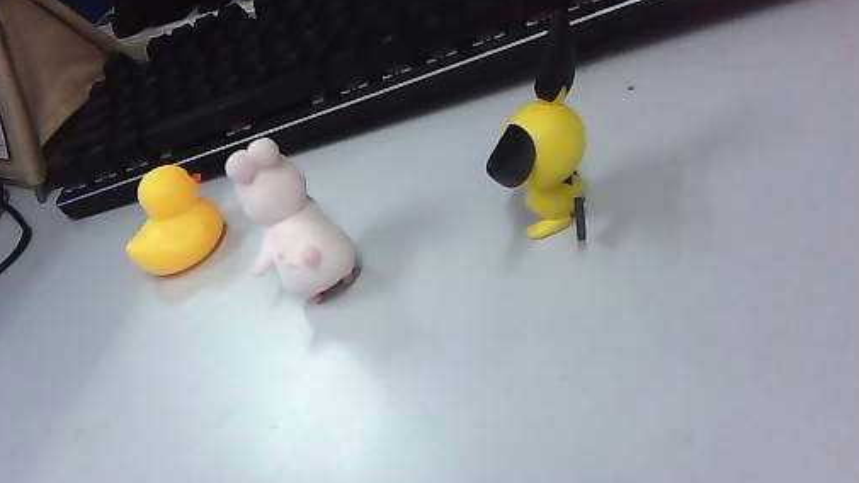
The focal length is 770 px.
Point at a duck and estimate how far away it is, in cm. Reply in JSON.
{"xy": [172, 220], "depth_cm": 37.6}
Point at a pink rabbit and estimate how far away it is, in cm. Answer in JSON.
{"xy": [293, 240], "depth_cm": 30.7}
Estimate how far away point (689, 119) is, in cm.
31.0
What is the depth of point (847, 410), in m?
0.200
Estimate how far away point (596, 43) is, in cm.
36.1
